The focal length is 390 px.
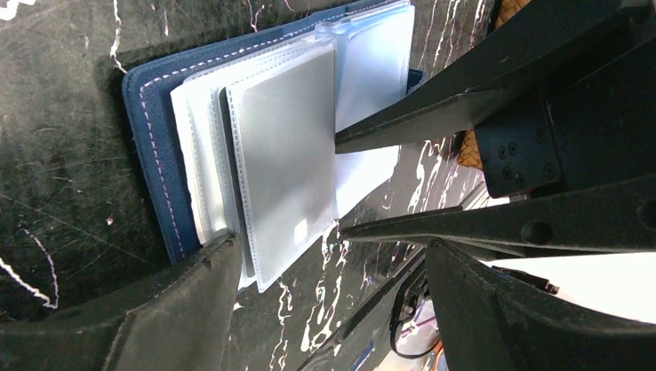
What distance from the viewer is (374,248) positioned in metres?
0.30

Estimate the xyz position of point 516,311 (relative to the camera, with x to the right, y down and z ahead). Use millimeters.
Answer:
(38, 25, 74)

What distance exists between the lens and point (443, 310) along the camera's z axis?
12.4cm

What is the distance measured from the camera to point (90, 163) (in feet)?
0.33

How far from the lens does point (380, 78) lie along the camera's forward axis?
0.603 ft

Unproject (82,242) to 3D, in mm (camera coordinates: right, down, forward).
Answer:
(-67, 16, 105)

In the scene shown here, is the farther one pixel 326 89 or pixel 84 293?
pixel 326 89

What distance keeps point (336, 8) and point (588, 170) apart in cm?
11.4

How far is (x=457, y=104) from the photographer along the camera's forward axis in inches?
5.80

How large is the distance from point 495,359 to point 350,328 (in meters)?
0.27

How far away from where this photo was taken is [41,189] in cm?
9.2

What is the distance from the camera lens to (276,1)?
0.13 meters

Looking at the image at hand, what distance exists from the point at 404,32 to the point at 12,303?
179 mm

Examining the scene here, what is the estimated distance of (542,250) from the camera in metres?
0.14

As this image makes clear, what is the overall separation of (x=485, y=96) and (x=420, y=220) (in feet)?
0.17

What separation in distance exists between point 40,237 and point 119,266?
26 millimetres

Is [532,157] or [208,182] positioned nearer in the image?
[208,182]

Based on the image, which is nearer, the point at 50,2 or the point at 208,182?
the point at 50,2

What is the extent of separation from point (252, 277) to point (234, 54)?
3.44 inches

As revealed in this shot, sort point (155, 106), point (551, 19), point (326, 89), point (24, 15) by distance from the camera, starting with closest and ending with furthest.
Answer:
point (24, 15), point (155, 106), point (551, 19), point (326, 89)

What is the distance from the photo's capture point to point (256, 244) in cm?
15.0

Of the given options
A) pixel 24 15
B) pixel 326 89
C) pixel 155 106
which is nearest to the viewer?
pixel 24 15

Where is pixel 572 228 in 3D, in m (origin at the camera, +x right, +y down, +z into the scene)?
(0.077, 0.014, 0.117)
